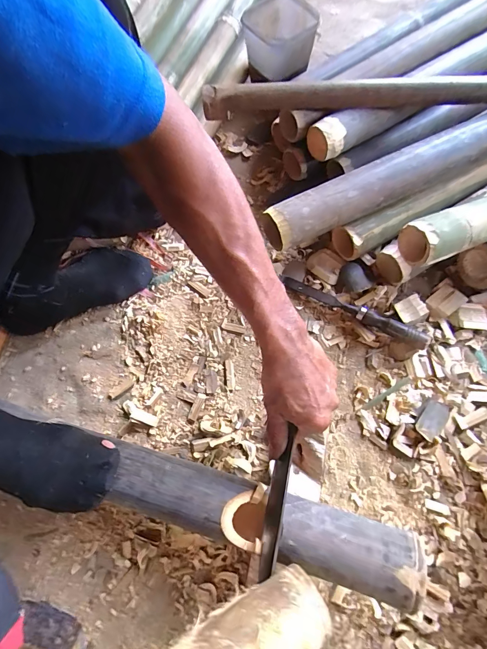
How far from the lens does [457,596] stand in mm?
411

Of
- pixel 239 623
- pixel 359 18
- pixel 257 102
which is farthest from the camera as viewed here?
pixel 359 18

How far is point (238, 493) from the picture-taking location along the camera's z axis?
372 millimetres

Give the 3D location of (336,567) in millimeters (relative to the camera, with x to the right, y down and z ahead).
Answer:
(94, 247, 329)

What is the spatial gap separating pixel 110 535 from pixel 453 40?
37.19 inches

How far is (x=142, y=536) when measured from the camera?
44.7 cm

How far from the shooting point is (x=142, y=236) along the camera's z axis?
0.584m

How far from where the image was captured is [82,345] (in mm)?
540

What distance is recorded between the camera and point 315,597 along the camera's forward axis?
11.41 inches

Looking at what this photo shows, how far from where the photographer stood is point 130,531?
1.478 feet

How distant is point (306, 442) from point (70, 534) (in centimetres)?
35.5

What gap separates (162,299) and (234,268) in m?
0.277

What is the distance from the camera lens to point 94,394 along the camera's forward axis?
20.01 inches

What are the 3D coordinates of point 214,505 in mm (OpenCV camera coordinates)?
(-33, 204, 363)

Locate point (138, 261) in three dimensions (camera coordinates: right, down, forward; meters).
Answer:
(-0.179, -0.108, 0.553)

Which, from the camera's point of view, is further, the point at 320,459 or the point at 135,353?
the point at 135,353

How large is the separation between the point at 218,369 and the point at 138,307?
6.93 inches

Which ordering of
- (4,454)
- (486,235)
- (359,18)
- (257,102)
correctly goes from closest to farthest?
(4,454) → (486,235) → (257,102) → (359,18)

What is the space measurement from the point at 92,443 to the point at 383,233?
0.502 metres

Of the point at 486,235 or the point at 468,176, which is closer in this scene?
the point at 486,235

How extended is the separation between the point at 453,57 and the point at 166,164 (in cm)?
60.1

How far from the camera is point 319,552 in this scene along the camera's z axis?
0.335 m

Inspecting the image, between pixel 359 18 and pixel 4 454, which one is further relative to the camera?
pixel 359 18
